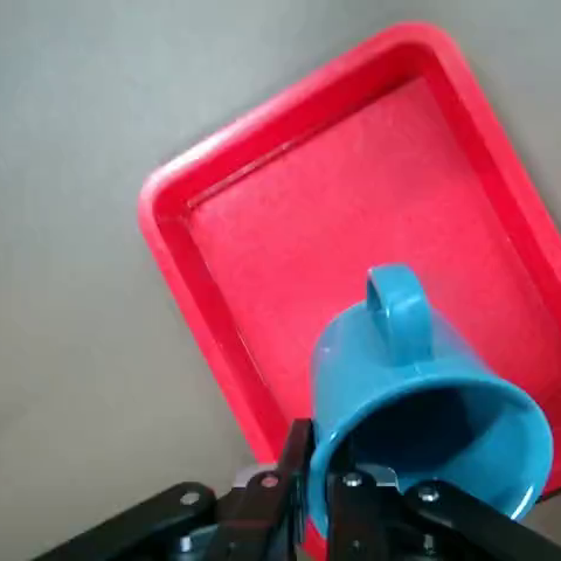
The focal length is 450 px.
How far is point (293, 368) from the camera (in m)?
0.361
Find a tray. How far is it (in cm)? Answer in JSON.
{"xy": [380, 160], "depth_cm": 34.3}
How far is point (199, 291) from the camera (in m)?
0.351
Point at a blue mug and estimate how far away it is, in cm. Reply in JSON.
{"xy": [454, 435], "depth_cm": 17.6}
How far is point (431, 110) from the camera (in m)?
0.336
